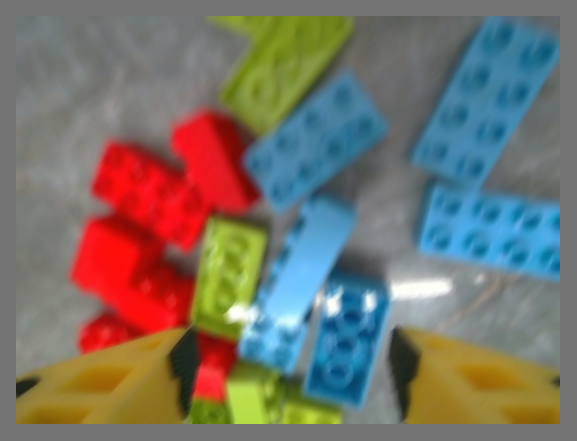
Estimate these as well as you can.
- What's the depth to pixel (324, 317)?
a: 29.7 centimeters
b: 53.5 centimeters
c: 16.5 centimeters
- c
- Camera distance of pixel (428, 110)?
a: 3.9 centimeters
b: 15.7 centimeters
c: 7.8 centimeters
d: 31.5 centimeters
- b
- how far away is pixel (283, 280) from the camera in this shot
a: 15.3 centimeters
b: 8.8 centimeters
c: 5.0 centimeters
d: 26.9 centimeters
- a
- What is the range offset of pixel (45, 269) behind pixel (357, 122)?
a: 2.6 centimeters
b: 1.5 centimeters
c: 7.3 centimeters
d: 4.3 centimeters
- c
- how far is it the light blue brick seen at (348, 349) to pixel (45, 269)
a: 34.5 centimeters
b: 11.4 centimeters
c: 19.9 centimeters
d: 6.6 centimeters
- c
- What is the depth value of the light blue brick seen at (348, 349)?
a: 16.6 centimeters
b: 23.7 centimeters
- a
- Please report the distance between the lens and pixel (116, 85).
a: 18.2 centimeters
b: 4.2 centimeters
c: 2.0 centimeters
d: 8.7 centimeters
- a
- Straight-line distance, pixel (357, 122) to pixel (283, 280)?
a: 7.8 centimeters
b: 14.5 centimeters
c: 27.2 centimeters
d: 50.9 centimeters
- a
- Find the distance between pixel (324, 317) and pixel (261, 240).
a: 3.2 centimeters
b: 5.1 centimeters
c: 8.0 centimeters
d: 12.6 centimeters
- b
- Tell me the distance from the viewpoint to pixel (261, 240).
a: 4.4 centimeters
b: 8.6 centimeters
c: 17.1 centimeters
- c
